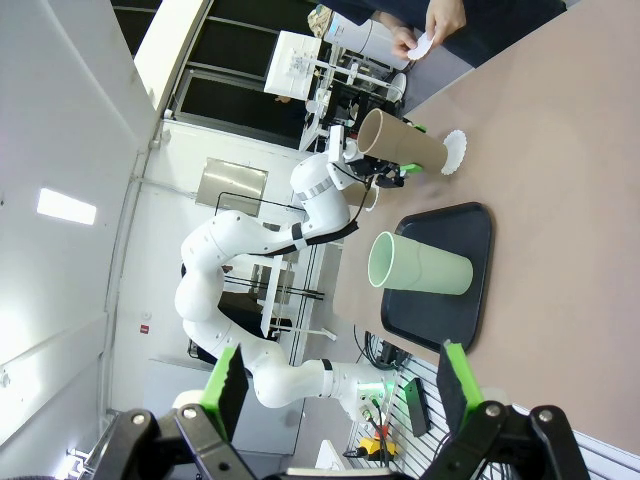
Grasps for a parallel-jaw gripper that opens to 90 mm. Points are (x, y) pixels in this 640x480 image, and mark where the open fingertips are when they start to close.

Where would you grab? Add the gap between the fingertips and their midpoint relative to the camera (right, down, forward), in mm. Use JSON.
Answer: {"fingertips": [[398, 292], [407, 233]], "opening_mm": 90, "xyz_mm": [123, 22, 534]}

